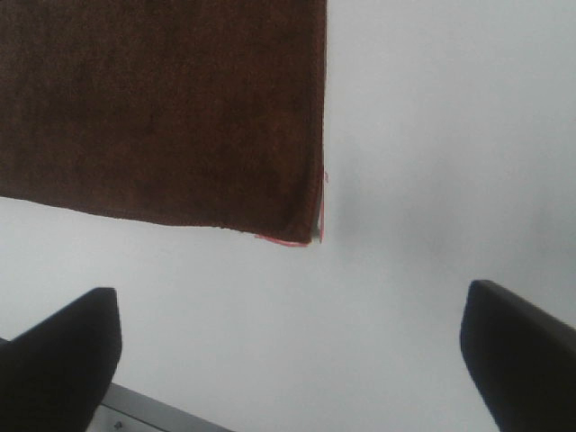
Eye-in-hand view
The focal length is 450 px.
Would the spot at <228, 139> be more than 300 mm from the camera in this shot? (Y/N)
N
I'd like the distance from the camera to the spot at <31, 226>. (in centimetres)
31.0
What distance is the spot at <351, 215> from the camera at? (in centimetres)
19.7
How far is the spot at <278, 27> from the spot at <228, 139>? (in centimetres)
5.8
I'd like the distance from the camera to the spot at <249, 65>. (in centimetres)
21.4
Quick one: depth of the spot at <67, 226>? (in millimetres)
292
